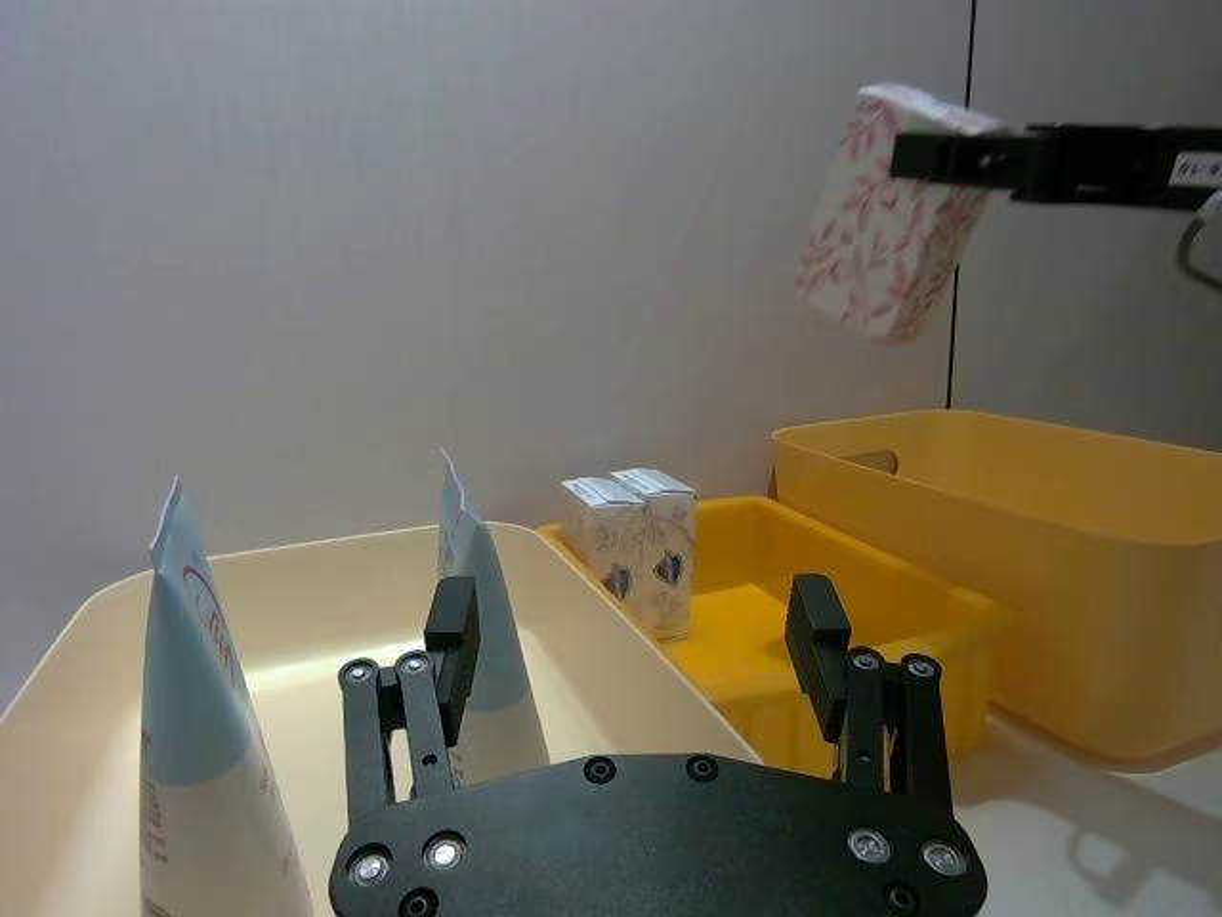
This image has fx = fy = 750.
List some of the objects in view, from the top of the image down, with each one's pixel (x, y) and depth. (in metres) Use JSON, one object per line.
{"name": "yellow plastic bin", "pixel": [1106, 549], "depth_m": 0.325}
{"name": "yellow plastic bin", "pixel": [749, 551], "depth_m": 0.563}
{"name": "blue and white tube", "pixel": [501, 734], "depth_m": 0.225}
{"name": "cream plastic bin", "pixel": [69, 742], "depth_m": 0.331}
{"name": "blue and white tube", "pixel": [216, 837], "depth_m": 0.198}

